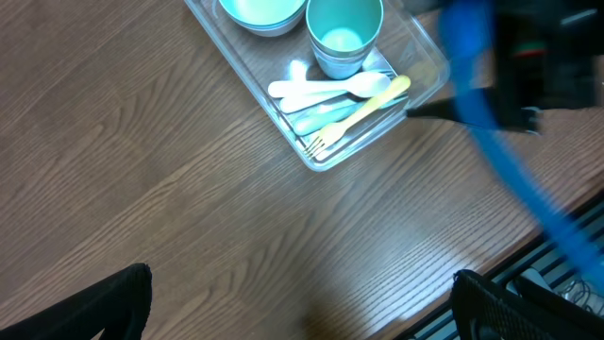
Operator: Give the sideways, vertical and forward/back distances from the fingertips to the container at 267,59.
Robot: Left: 50 mm; up: 23 mm; forward: 382 mm.
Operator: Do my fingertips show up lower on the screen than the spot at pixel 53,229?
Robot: Yes.
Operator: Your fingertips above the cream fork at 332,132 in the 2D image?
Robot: No.
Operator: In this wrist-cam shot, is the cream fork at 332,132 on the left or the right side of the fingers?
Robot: Right.
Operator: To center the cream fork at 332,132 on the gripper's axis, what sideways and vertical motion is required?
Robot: Right: 40 mm; down: 65 mm.
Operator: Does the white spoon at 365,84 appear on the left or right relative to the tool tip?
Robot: Right.
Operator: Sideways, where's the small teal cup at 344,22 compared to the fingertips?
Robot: Right: 49 mm.
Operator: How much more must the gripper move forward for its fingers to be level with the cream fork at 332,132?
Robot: 325 mm.
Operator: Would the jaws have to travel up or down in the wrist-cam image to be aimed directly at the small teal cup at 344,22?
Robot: Up.
